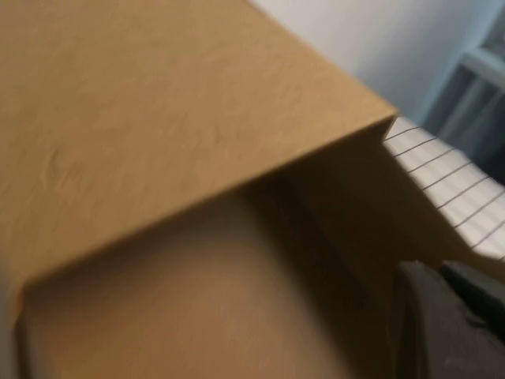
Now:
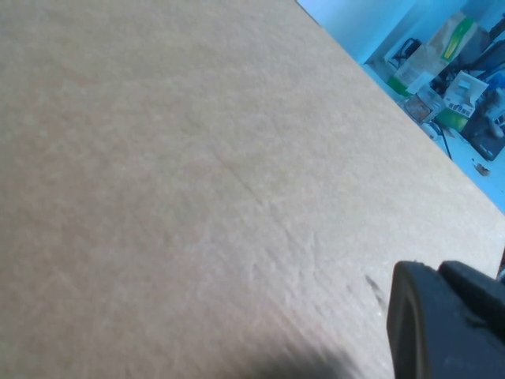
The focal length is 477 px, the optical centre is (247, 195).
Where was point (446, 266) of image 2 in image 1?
on the gripper
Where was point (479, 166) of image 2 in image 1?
out of view
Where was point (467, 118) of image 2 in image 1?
out of view
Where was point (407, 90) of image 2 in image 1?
out of view
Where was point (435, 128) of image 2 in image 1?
out of view
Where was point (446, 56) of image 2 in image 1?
out of view
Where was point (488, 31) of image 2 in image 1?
out of view
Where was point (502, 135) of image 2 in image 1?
out of view
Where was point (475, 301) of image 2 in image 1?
on the gripper
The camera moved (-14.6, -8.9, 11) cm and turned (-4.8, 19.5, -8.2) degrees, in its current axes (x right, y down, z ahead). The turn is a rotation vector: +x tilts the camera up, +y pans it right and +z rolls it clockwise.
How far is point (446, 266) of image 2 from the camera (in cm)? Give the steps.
In image 1: it moves with the camera, so can't triangulate
Depth ≈ 11.2 cm
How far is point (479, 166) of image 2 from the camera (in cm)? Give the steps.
In image 1: out of view, so can't triangulate
Depth ≈ 114.2 cm
